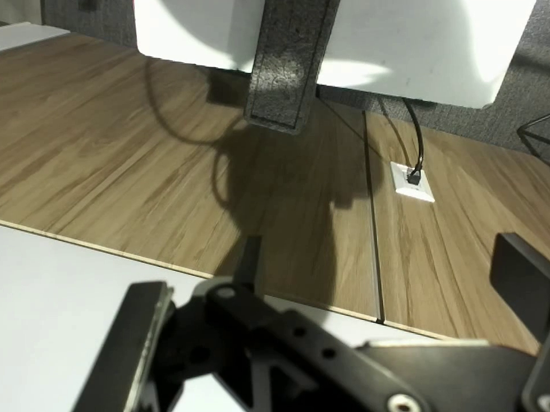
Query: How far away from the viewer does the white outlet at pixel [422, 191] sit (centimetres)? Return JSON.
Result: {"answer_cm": 85.3}
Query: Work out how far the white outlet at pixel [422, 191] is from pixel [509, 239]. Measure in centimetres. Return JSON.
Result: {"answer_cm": 74.5}
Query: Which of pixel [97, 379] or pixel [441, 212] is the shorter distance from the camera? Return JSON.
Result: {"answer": "pixel [97, 379]"}
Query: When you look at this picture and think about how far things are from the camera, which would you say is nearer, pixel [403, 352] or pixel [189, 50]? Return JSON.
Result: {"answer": "pixel [403, 352]"}
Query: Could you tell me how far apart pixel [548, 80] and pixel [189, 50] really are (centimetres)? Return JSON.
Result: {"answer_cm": 117.5}
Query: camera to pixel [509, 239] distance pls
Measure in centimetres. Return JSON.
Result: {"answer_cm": 14.4}
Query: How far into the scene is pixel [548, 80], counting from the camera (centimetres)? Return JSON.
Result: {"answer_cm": 114.0}
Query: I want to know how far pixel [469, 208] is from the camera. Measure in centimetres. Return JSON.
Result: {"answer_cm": 84.3}
